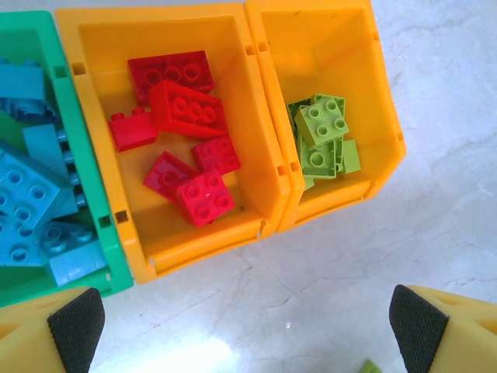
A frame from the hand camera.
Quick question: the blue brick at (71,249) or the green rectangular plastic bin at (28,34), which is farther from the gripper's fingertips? the green rectangular plastic bin
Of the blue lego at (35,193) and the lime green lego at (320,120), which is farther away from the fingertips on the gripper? the lime green lego
